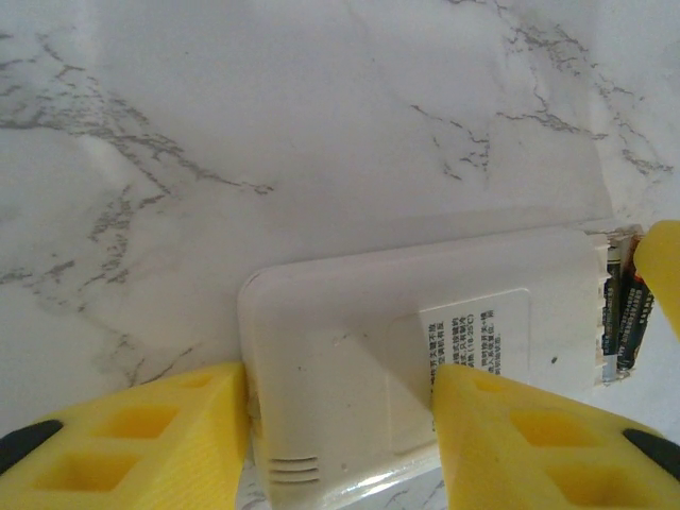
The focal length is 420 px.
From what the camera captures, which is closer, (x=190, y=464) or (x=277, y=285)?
(x=190, y=464)

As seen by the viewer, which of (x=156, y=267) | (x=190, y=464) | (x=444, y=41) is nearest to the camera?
(x=190, y=464)

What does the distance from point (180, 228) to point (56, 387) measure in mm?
37

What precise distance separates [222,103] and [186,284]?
0.04 metres

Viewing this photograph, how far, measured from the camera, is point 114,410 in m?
0.07

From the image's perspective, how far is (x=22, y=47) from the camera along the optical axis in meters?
0.07

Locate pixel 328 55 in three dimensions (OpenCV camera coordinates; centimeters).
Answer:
(-0.2, -4.4, 9.2)

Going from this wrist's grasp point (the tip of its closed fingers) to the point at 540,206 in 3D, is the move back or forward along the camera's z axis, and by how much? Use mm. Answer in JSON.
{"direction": "forward", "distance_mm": 29}

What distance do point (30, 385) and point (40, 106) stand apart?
0.165 ft

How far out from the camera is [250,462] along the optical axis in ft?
0.31

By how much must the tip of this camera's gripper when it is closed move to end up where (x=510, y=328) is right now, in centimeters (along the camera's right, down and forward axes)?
(4.0, -1.1, 0.4)

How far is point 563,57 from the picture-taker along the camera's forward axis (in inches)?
4.80

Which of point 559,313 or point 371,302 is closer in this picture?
point 371,302

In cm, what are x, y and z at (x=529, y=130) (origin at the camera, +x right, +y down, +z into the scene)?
(5.5, -3.6, 11.9)

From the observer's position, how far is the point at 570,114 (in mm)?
126

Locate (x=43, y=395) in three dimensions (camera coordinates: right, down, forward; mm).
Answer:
(-55, 27, 77)

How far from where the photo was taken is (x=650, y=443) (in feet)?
0.20

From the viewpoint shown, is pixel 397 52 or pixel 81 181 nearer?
pixel 81 181

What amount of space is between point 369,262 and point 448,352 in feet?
0.09

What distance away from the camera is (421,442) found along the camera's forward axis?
0.305 ft

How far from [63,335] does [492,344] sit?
9.0 centimetres

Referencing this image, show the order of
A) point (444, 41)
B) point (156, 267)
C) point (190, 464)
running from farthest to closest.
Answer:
point (444, 41) > point (156, 267) > point (190, 464)

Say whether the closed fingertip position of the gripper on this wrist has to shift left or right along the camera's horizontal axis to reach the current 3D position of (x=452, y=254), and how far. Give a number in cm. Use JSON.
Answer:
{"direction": "right", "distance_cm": 2.5}

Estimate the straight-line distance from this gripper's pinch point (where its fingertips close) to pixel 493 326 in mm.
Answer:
38

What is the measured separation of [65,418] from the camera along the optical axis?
6.6cm

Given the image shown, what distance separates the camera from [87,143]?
0.07m

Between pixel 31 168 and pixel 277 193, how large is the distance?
0.04 metres
